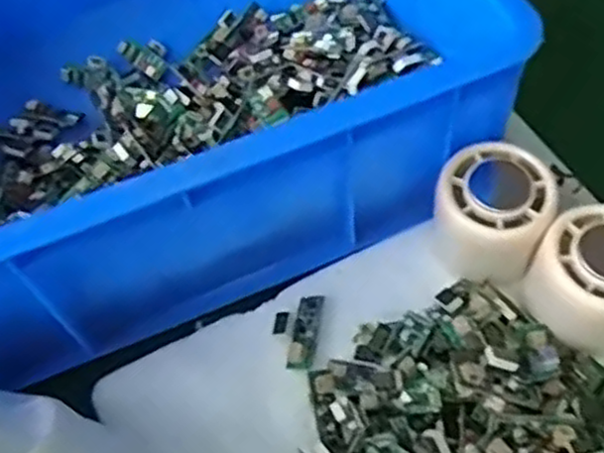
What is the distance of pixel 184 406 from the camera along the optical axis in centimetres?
36.9

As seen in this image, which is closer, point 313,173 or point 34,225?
point 34,225

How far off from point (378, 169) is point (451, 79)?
59mm

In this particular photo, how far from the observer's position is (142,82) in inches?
18.34

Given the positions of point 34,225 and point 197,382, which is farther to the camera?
point 197,382

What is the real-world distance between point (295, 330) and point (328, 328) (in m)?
0.017

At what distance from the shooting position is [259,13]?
1.583ft

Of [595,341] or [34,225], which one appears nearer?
[34,225]

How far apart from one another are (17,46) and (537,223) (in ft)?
1.232

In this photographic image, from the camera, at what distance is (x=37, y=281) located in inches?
12.61

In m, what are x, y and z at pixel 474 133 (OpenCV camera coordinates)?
(0.084, -0.046, 0.365)

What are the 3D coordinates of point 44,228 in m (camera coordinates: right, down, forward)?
(-0.098, 0.001, 0.289)

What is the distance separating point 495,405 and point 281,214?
128 millimetres

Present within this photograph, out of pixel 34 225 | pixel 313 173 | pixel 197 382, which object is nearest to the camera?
pixel 34 225

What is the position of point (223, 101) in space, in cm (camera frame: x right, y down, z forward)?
(-4.4, -7.1, 42.5)

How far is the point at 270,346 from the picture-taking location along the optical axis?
1.237 feet

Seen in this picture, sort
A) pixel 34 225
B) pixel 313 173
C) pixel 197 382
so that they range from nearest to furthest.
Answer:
pixel 34 225, pixel 313 173, pixel 197 382

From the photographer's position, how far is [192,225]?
0.330 metres

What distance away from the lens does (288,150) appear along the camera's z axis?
0.996 ft

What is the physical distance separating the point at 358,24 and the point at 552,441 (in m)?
0.257

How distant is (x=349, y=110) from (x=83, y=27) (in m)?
0.311

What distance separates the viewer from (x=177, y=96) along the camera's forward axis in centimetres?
43.0

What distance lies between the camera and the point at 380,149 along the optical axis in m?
0.339
